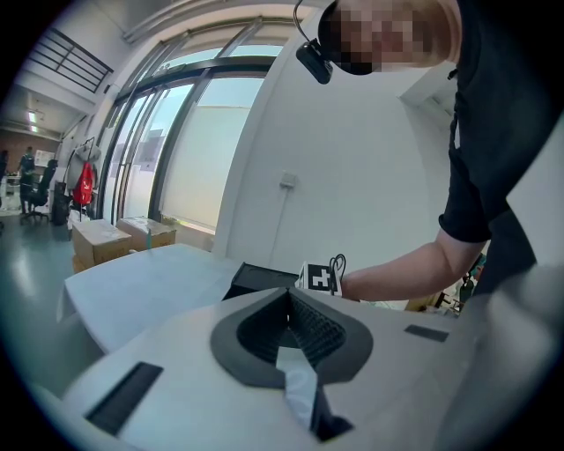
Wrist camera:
Which one is deeper in the image, the point at [338, 161] or the point at [205, 244]?
1) the point at [338, 161]
2) the point at [205, 244]
Answer:
2) the point at [205, 244]
How long would a straight line from the point at [205, 244] to the point at [168, 165] be?
1) 93.1 centimetres
2) 132.7 centimetres
Answer:
1) 93.1 centimetres
Find the depth of the point at [377, 211].
1) 347.0 centimetres
2) 169.4 centimetres
3) 82.7 centimetres
4) 40.4 centimetres
Answer:
3) 82.7 centimetres
depth from camera for the point at [168, 165]
1) 105.8 centimetres
2) 56.1 centimetres
3) 29.7 centimetres
4) 199.6 centimetres
Answer:
1) 105.8 centimetres
Guess how far the point at [258, 254] is from the lens.
1) 82.9 centimetres
2) 59.2 centimetres
Answer:
1) 82.9 centimetres
Estimate depth: the point at [318, 188].
1) 43.6 centimetres
2) 148.8 centimetres
3) 80.6 centimetres
Answer:
3) 80.6 centimetres
